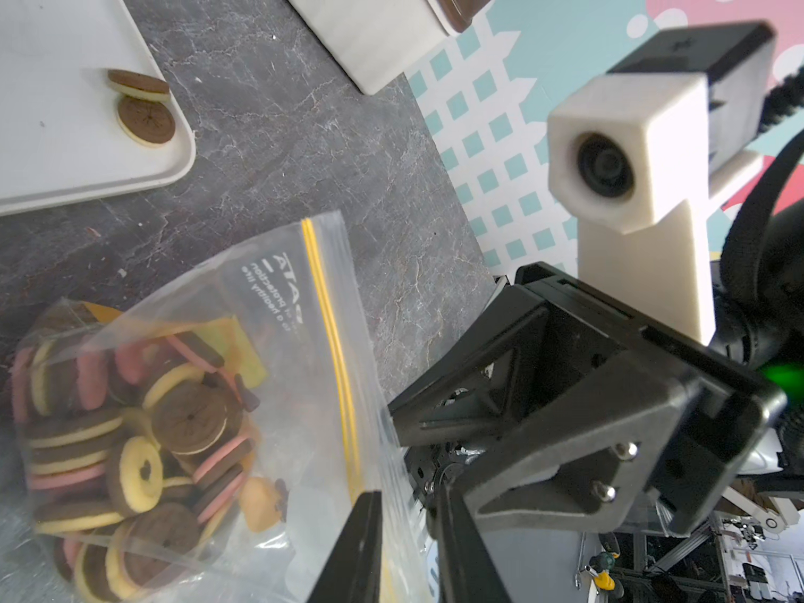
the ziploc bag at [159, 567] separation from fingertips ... 128 millimetres
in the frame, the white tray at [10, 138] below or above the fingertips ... above
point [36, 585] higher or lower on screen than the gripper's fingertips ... lower
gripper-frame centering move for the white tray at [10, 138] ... left by 205 millimetres; up by 79 millimetres
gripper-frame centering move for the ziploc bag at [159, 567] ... left by 104 millimetres; down by 70 millimetres
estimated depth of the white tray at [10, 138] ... 184 millimetres
